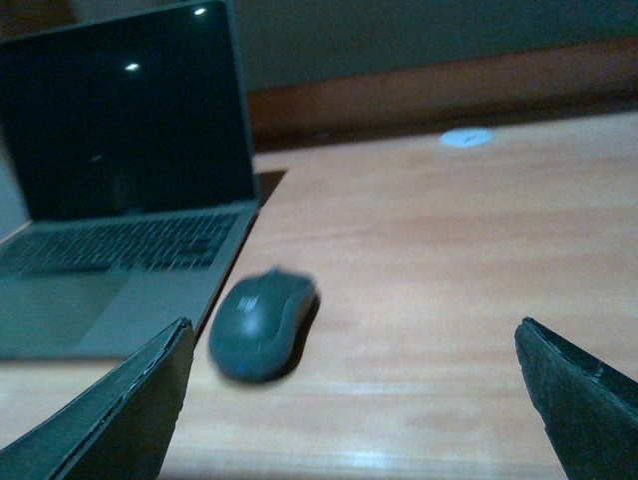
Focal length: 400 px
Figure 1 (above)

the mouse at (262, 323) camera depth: 24.5 cm
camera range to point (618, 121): 50.3 cm
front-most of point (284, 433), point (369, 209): point (284, 433)
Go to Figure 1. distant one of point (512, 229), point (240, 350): point (512, 229)
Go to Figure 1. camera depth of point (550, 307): 26.4 cm
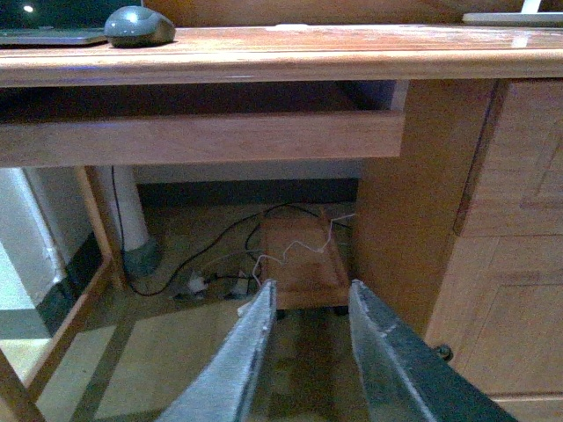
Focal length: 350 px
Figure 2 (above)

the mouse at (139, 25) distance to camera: 37.7 cm
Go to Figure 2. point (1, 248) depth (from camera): 77.8 cm
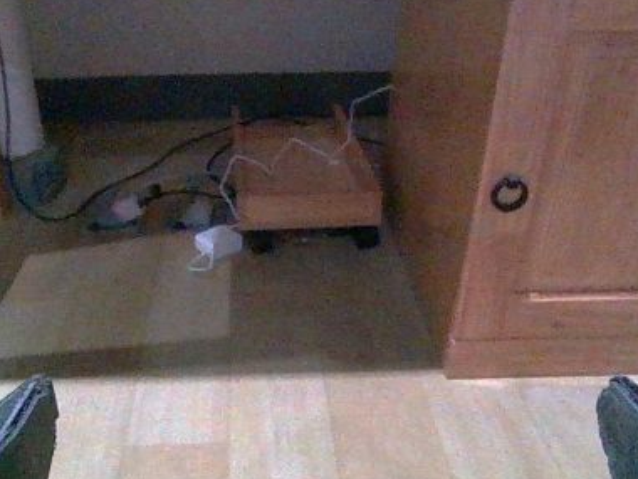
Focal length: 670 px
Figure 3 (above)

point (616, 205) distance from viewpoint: 82.1 cm
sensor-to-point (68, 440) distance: 79.6 cm
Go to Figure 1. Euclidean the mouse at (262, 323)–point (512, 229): 23.5 cm
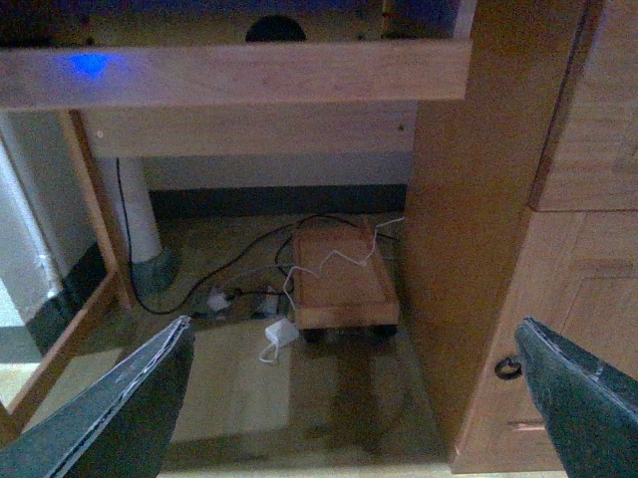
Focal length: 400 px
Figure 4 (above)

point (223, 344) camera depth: 93.4 cm
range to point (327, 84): 33.2 cm
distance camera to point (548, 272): 47.2 cm
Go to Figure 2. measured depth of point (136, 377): 84.4 cm
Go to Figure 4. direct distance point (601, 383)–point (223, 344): 92.8 cm
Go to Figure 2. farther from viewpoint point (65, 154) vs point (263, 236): point (263, 236)
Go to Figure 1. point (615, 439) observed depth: 7.1 cm
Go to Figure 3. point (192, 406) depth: 86.3 cm
